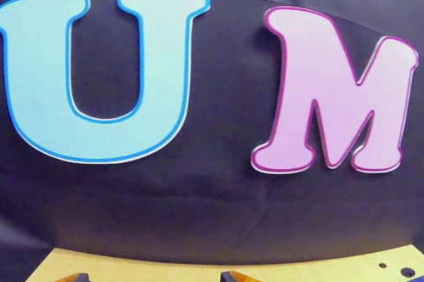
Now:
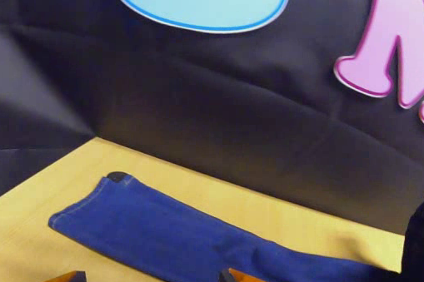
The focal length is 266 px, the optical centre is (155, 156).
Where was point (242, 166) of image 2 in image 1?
[193, 252]
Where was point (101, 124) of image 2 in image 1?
[55, 238]
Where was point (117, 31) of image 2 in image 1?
[36, 166]
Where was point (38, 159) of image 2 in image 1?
[10, 275]
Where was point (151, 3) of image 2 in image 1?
[57, 143]
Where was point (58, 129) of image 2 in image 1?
[18, 248]
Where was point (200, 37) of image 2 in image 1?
[112, 167]
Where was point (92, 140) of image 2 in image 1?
[52, 251]
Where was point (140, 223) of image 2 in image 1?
out of view
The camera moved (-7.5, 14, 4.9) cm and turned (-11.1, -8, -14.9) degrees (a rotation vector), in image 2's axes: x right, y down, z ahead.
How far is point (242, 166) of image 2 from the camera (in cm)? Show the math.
In image 1: (193, 252)
Lens distortion: too large to triangulate
Depth by eye ≈ 55.9 cm
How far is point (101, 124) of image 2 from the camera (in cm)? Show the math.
In image 1: (55, 238)
Lens distortion: too large to triangulate
Depth by eye ≈ 61.9 cm
